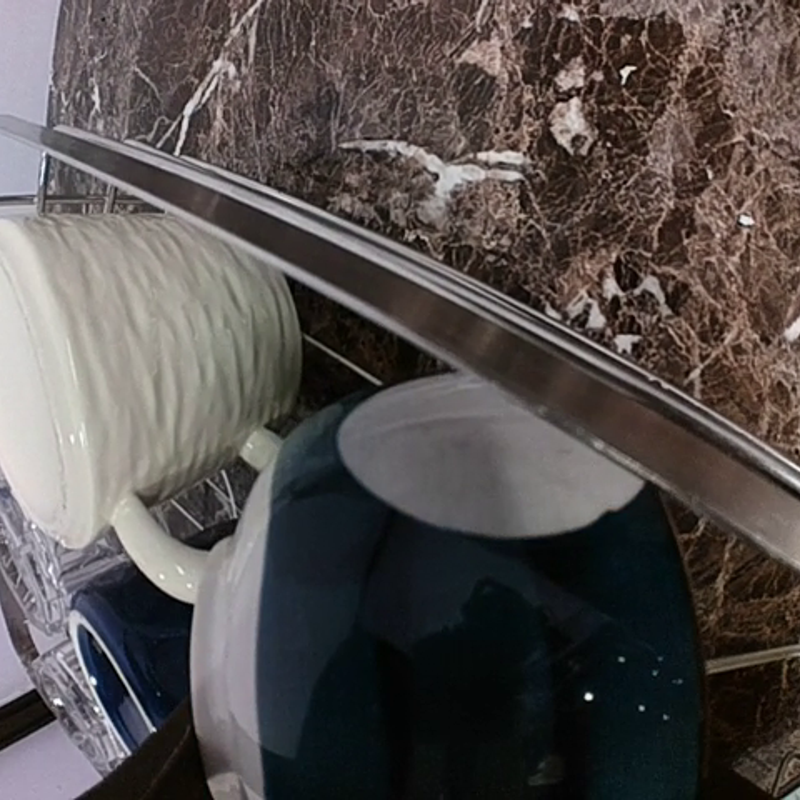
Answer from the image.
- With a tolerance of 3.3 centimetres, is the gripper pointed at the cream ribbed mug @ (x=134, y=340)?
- No.
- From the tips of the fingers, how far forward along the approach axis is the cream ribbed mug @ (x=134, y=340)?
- About 5.7 centimetres.
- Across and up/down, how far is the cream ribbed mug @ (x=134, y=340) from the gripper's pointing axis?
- Left: 6.6 centimetres, up: 4.9 centimetres.
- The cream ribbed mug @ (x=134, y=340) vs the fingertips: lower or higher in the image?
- Higher.
